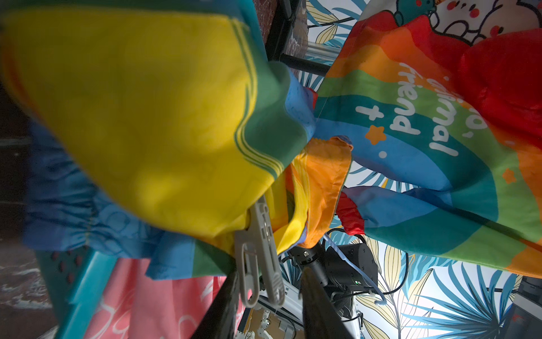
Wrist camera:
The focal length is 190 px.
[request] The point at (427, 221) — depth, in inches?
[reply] Looks like 7.9 inches.
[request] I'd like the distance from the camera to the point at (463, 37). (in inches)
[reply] That's 10.0 inches.
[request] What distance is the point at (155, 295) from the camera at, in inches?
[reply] The point at (155, 295) sits about 4.4 inches away.
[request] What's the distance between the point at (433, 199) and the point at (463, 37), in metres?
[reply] It comes to 0.210 metres.
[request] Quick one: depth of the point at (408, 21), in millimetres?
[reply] It's roughly 282 millimetres from the lens.
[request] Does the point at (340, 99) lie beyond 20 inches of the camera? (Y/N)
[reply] N
